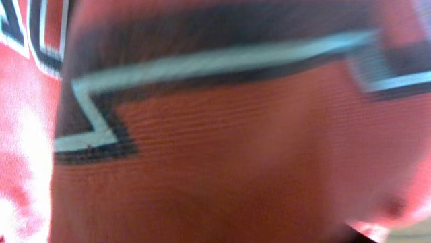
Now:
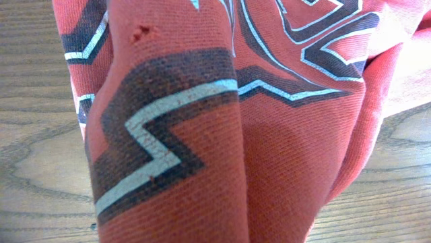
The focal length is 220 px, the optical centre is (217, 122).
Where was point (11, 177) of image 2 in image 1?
out of view
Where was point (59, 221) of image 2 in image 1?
out of view
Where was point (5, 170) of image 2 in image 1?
out of view
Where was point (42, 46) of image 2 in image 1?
out of view
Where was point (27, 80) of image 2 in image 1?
out of view
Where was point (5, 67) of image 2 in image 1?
out of view
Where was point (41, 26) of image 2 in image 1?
out of view
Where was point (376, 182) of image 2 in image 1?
out of view
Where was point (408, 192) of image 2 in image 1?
out of view
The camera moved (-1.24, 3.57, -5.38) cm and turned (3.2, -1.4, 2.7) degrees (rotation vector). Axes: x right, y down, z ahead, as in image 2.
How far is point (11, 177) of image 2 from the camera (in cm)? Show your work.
Same point in image 1: out of view, so can't triangulate
Depth: about 17.0 cm
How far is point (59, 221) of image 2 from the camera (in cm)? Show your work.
Same point in image 1: out of view, so can't triangulate
Depth: about 18.3 cm
